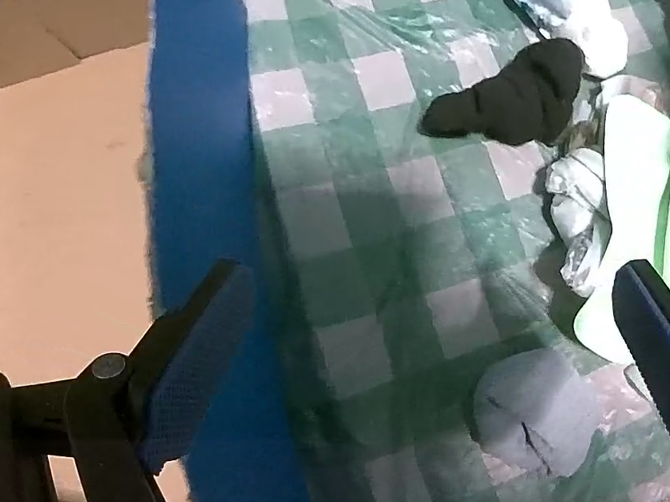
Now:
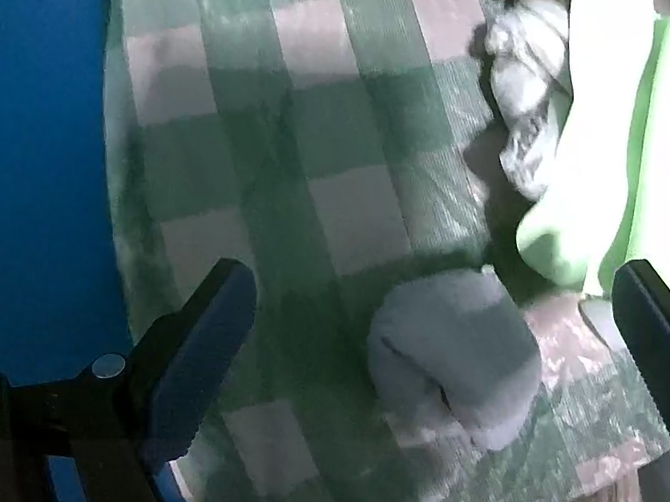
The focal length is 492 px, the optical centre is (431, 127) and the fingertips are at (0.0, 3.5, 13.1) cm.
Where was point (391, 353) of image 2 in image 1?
[492, 406]
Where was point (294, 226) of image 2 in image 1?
[415, 327]
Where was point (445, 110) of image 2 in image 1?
[519, 235]
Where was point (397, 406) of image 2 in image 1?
[495, 446]
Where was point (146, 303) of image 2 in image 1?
[304, 390]
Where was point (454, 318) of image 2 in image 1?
[532, 381]
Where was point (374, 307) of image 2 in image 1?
[476, 378]
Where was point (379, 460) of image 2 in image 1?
[480, 492]
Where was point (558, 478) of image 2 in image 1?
[614, 501]
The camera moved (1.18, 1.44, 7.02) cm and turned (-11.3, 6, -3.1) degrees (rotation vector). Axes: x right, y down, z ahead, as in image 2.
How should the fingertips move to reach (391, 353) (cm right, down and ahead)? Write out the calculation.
Match in image 1: (492, 406)
Lens distortion: too large to triangulate
Depth by eye ≈ 12.7 cm
Right of the camera ≈ -1.1 cm
Down from the camera ≈ 6.3 cm
Offset = (right, down, depth) − fingertips = (-1.1, 6.3, 12.7) − (0.0, 3.5, 13.1) = (-1.1, 2.8, -0.4) cm
Between the fingers? no
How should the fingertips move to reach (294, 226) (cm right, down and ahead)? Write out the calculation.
Match in image 1: (415, 327)
Lens distortion: small
Without the rotation = (415, 327) rotated by (11.3, -6, 3.1) degrees = (358, 220)
Disparity in x = 358 − 294 = 64 px
Pixels from centre = 358 − 431 = -73 px
Depth = (focal length × move right − pixels from centre × move ahead) / disparity = (492 × 1.18 − (-73) × 7.02) / 64 = (580.56 − (-512.46)) / 64 = 1093.02 / 64 = 17.1 cm
Right of the camera ≈ -4.9 cm
Down from the camera ≈ 3.6 cm
Offset = (right, down, depth) − fingertips = (-4.9, 3.6, 17.1) − (0.0, 3.5, 13.1) = (-4.9, 0.1, 4.0) cm
Between the fingers? no
